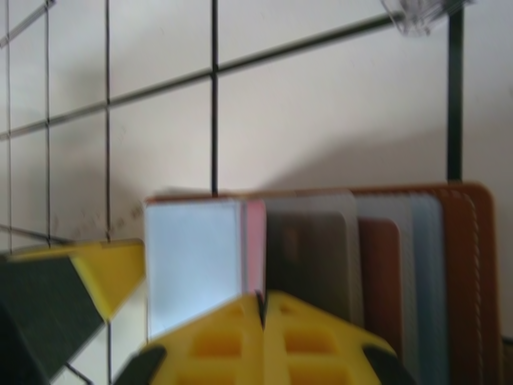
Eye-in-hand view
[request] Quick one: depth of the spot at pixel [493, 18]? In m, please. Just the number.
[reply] 0.088
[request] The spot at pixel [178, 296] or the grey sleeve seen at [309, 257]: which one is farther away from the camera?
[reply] spot at pixel [178, 296]
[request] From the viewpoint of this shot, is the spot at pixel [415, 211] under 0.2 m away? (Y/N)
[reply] Y
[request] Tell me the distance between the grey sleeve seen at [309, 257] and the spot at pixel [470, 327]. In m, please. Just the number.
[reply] 0.052
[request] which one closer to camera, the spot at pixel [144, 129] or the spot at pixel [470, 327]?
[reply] spot at pixel [470, 327]
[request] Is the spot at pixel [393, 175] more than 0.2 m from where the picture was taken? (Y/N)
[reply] N
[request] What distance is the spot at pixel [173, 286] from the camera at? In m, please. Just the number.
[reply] 0.158
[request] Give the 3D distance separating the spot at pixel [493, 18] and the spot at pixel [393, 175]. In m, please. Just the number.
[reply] 0.051
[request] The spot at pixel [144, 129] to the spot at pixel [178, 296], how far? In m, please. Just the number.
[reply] 0.099
